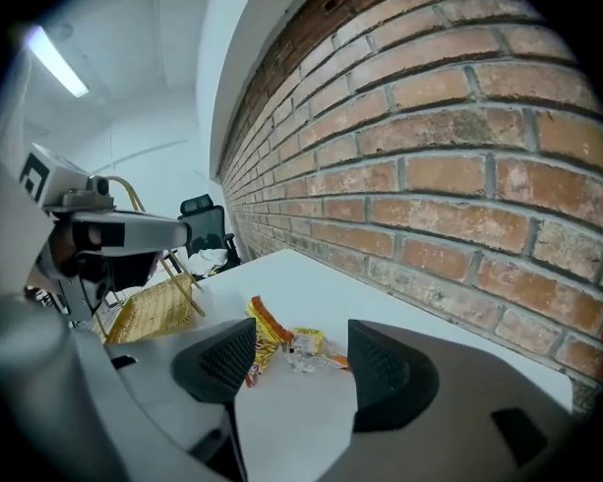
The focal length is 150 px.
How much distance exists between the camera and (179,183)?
1744mm

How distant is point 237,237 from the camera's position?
1.848 m

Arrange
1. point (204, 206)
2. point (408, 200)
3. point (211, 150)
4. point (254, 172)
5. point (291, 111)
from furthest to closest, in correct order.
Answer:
point (204, 206)
point (211, 150)
point (254, 172)
point (291, 111)
point (408, 200)

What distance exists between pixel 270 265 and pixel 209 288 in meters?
0.198

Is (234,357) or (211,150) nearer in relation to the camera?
(234,357)

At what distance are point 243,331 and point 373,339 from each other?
2.78 inches

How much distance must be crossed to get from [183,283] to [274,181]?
1.490 ft

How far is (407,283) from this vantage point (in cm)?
22.2

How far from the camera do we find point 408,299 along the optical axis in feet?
0.737

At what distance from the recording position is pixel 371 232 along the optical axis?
0.264 metres

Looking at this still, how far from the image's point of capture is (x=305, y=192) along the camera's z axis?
396 millimetres

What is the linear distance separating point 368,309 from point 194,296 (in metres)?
0.428

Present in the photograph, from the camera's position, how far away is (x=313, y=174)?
347mm

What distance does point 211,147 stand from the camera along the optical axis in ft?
2.978

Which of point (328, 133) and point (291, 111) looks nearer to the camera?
point (328, 133)

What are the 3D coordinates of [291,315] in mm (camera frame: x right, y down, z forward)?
(-18, 137, 256)

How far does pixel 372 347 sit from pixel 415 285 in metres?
0.217

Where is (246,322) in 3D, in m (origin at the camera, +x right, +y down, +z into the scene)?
(-0.035, 0.051, 0.083)

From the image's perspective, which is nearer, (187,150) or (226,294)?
(226,294)

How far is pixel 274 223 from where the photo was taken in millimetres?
643

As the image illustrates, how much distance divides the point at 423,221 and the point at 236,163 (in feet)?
3.618

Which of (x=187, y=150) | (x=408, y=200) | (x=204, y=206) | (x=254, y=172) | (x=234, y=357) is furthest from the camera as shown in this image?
(x=187, y=150)

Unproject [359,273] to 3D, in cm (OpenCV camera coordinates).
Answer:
(13.0, 7.3, 31.6)
